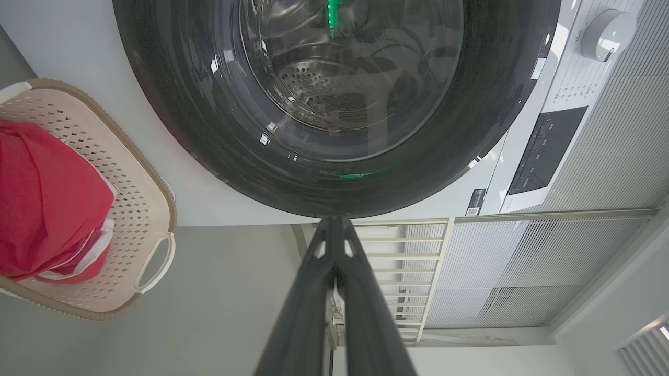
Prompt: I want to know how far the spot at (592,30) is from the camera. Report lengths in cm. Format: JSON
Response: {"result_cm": 28.1}

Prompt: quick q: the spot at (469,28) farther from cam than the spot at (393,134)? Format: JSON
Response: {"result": false}

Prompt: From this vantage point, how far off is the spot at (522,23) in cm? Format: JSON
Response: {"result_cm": 25.6}

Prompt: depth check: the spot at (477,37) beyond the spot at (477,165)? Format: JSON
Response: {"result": false}

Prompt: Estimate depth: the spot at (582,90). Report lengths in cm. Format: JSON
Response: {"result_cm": 31.6}

